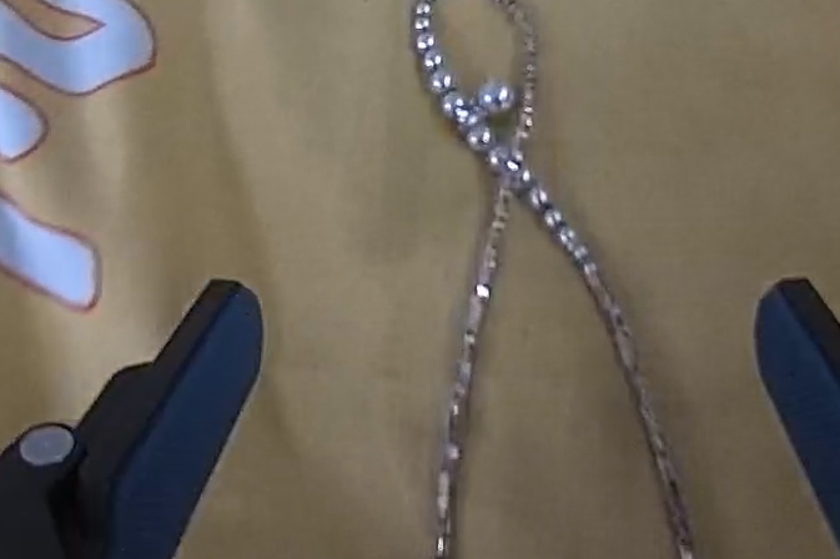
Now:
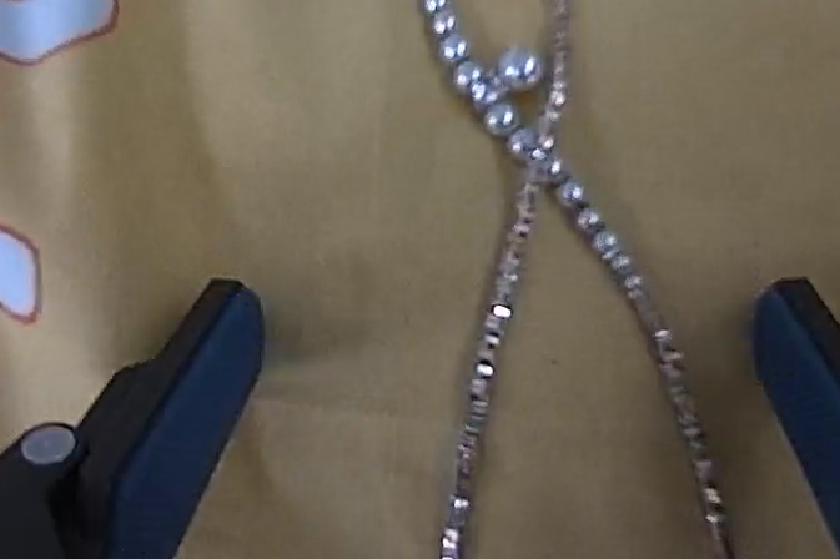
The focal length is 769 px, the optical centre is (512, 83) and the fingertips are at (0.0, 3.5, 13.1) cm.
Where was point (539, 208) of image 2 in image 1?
[512, 209]
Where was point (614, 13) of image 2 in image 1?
[576, 47]
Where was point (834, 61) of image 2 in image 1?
[764, 85]
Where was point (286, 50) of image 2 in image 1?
[301, 84]
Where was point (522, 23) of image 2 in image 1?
[497, 58]
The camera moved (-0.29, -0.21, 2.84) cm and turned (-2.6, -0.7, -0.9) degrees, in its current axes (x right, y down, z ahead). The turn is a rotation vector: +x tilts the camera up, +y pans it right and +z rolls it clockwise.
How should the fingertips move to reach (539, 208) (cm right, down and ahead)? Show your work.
Same point in image 1: (512, 209)
Lens distortion: small
With the camera's turn undone = (512, 209) rotated by (2.6, 0.7, 0.9) degrees = (520, 173)
Shift in y = 173 - 208 = -35 px
Pixels from centre = 173 - 83 = 90 px
Depth = (focal length * move down - pixels from centre * move ahead) / shift = (769 * (-0.21) - 90 * 2.84) / (-35) = (-161.49 - 255.6) / (-35) = -417.09 / (-35) = 11.9 cm
Right of the camera = (x - centre x) * depth / focal length = (539 - 512) * 11.9 / 769 = 0.4 cm
Down from the camera = (y - centre y) * depth / focal length = (208 - 83) * 11.9 / 769 = 1.9 cm
Offset = (right, down, depth) - fingertips = (0.4, 1.9, 11.9) - (0.0, 3.5, 13.1) = (0.4, -1.6, -1.2) cm
Between the fingers? maybe
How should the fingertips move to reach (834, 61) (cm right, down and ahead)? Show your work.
Same point in image 1: (764, 85)
Lens distortion: too large to triangulate
Depth: about 13.9 cm
Right of the camera: about 6.2 cm
Down from the camera: about -0.4 cm
Offset = (right, down, depth) - fingertips = (6.2, -0.4, 13.9) - (0.0, 3.5, 13.1) = (6.2, -3.9, 0.8) cm
Between the fingers? no
